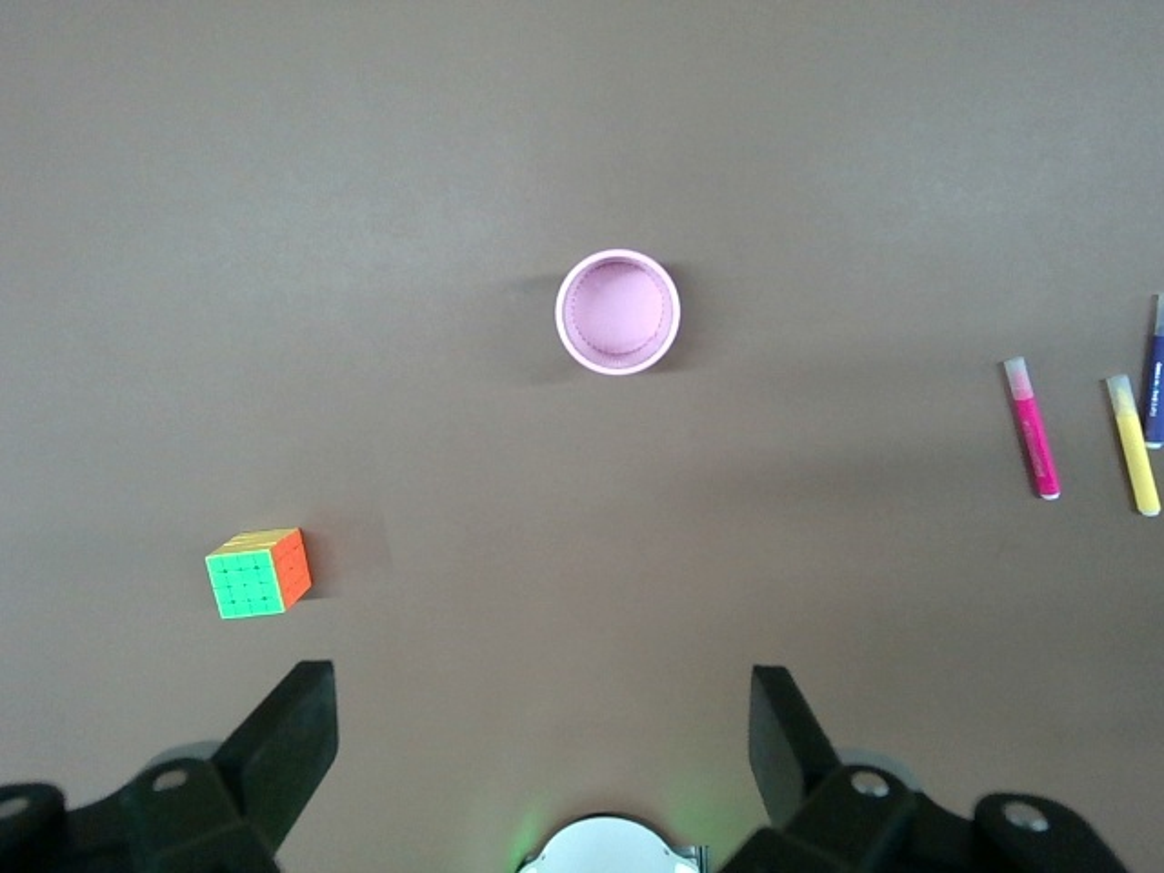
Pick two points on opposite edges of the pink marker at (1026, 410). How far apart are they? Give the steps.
Physical span ≈ 13.0 cm
Opposite edges: (1013, 358), (1050, 499)
Span in the image = √((1050 − 1013)² + (499 − 358)²) = 146 px
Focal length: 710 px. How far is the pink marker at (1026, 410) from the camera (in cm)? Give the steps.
Distance from the camera = focal length × physical span ÷ span in the image = 710 × 13.0 ÷ 146 = 63.2 cm
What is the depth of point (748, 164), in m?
0.57
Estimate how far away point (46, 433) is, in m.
0.65
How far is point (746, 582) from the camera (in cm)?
65.0
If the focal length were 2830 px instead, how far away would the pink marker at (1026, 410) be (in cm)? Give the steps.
Distance from the camera = focal length × physical span ÷ span in the image = 2830 × 13.0 ÷ 146 = 252.0 cm
